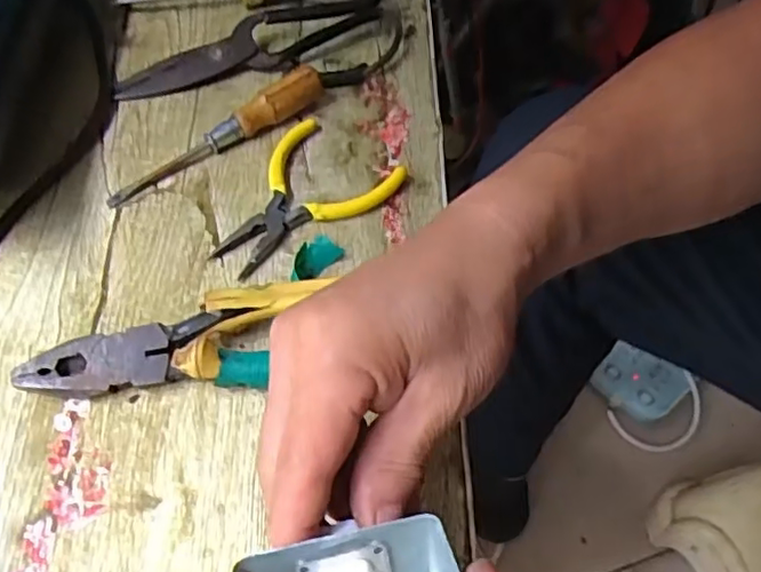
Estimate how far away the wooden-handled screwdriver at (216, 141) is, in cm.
41.8
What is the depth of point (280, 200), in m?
0.399
